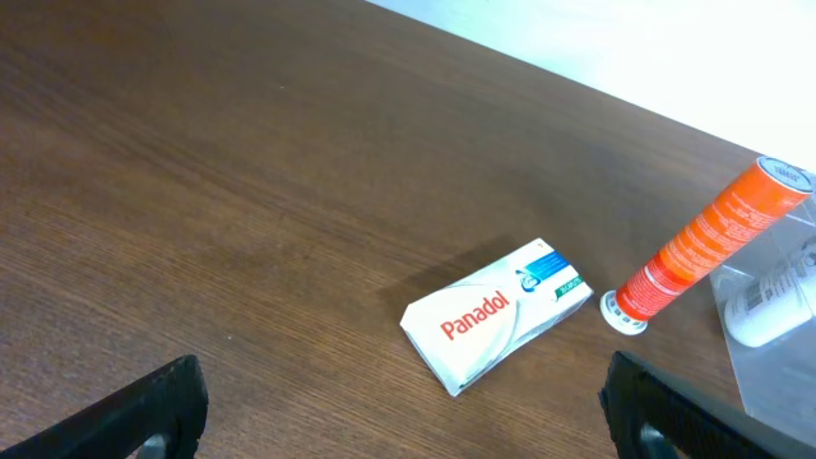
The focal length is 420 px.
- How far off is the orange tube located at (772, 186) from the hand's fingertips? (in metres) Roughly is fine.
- 0.21m
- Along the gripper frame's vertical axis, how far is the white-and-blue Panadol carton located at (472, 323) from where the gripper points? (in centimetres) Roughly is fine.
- 8cm down
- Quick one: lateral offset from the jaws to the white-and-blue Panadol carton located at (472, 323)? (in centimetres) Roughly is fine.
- 4cm to the right
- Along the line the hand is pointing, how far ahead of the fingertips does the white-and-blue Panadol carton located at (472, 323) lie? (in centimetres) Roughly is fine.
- 11cm
